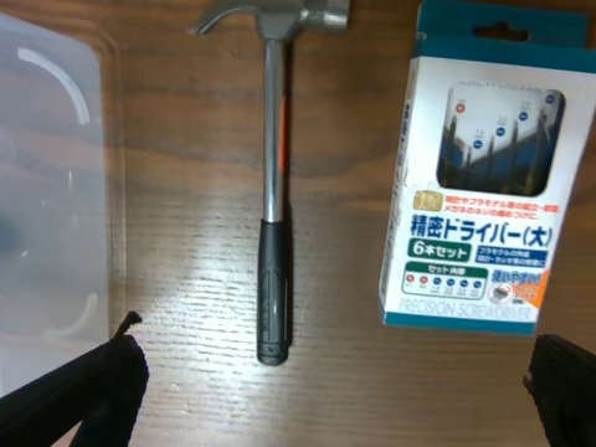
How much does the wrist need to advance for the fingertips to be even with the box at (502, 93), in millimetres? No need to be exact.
approximately 107 mm
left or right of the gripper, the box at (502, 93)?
right
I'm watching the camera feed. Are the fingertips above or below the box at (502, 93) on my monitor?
below
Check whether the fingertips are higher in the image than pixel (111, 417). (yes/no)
yes
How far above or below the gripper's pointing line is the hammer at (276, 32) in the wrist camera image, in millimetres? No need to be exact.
73 mm up
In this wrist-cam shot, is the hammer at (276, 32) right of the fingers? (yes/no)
no
